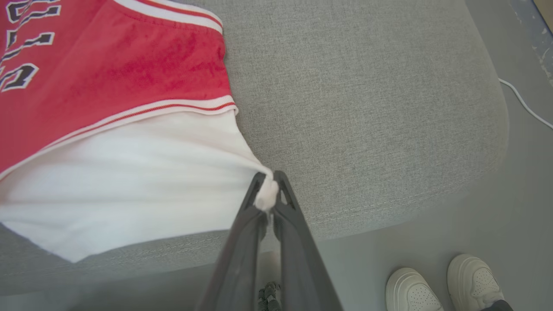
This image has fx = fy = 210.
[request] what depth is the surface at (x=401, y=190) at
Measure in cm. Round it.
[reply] 20 cm
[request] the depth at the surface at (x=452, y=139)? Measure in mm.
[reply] 202 mm
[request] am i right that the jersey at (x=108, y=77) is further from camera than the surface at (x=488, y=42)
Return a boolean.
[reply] False
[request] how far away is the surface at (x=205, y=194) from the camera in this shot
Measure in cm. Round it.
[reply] 16 cm
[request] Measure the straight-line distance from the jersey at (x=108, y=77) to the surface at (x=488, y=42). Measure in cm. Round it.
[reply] 98 cm
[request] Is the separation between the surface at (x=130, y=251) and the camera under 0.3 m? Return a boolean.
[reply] True
